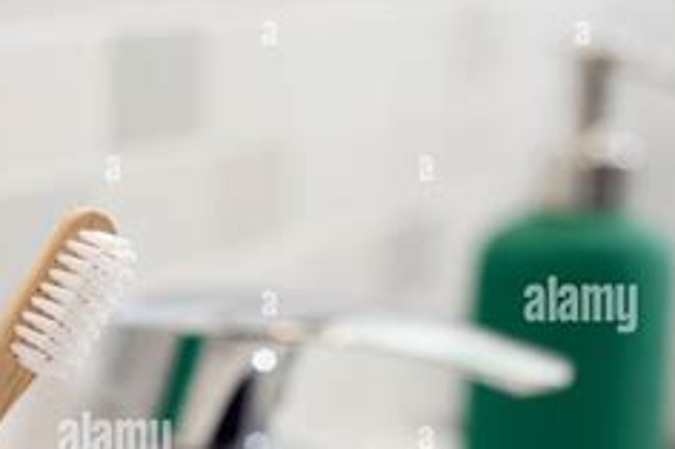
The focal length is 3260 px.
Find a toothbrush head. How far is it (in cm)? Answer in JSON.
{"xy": [72, 298], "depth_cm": 62.9}
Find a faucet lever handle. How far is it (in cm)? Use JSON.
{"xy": [453, 350], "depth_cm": 76.9}
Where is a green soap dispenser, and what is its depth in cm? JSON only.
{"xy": [616, 358], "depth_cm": 94.9}
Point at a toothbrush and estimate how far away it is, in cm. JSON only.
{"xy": [1, 384], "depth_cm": 64.0}
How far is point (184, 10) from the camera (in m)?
0.94
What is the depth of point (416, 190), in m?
1.11
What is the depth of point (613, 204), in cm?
96.3
